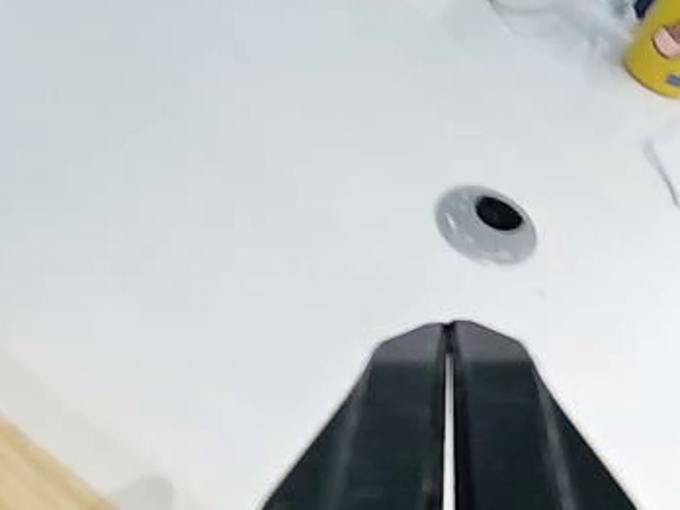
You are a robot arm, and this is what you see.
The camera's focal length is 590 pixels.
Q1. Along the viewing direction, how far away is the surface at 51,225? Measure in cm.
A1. 24.6cm

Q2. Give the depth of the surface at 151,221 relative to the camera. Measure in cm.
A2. 25.9cm

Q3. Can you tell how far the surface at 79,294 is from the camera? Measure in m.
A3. 0.228m

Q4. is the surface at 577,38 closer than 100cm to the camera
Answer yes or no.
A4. Yes

